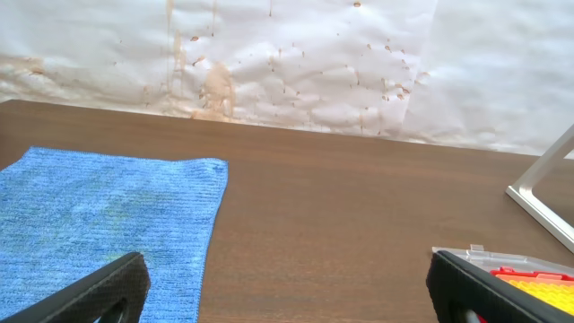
| fingertips to the cloth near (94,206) | 34.0 centimetres |
